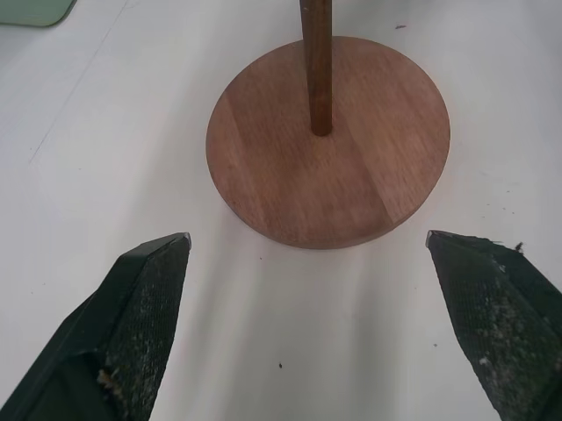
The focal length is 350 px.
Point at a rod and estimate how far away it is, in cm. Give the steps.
Position in the image: (316, 61)
Opposite edges: (305, 68), (331, 68)
Size in pixels = 331 - 305 = 26 px
Physical size ~ 1.1 cm
Depth = focal length * physical size / size in pixels = 350 * 1.1 / 26 = 14.8 cm
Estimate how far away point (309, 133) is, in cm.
20.0
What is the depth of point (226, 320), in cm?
18.4
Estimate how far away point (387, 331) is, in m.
0.168
